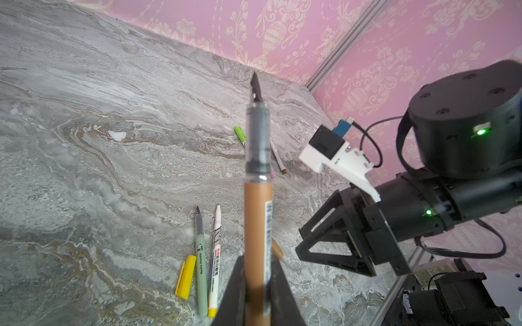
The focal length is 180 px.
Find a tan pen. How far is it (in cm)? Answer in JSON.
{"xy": [258, 181], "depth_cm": 6.9}
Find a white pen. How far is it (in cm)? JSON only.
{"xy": [214, 273], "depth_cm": 23.1}
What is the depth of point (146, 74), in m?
0.37
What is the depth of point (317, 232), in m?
0.20
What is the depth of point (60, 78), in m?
0.27
